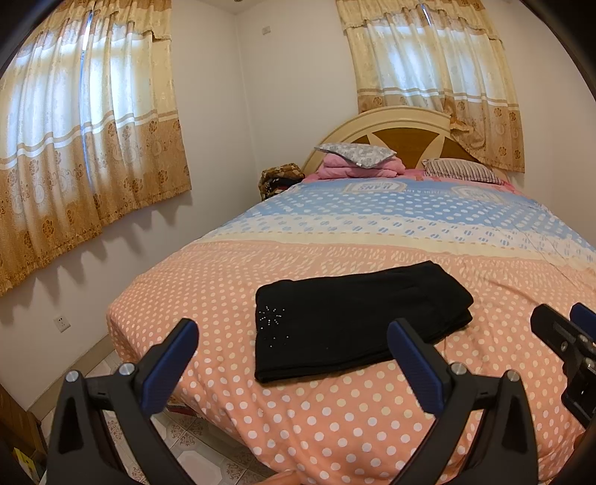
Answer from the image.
The distance separating pixel (382, 337) and the wooden headboard at pixel (402, 130) is roughly 70 inches.
The vector from the orange dotted bedspread at pixel (335, 418) to the pink folded blanket at pixel (348, 172) has a length of 55 inches.
The orange dotted bedspread at pixel (335, 418) is at a depth of 7 inches.
Of pixel (170, 205) and pixel (382, 337), the shallower in depth is pixel (382, 337).
The estimated distance from pixel (170, 205) to pixel (200, 381) is 56 inches.
The additional distance from the camera to the wooden headboard at pixel (402, 130), beyond pixel (332, 304), is 45 inches.
